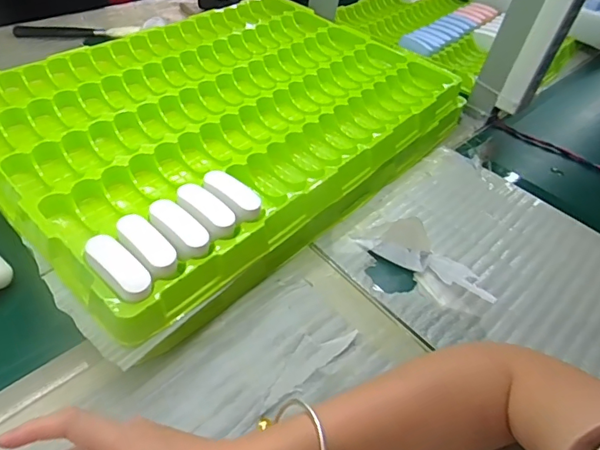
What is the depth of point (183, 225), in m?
0.38
